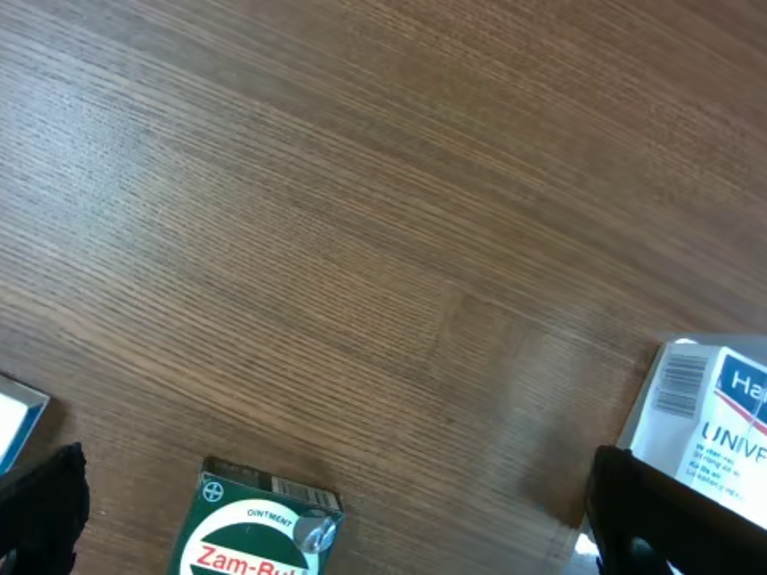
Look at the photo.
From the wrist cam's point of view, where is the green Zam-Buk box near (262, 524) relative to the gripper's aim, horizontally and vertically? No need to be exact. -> Correction is 1 inch left and 4 inches down.
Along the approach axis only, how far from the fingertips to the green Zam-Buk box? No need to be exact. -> Approximately 3 inches.
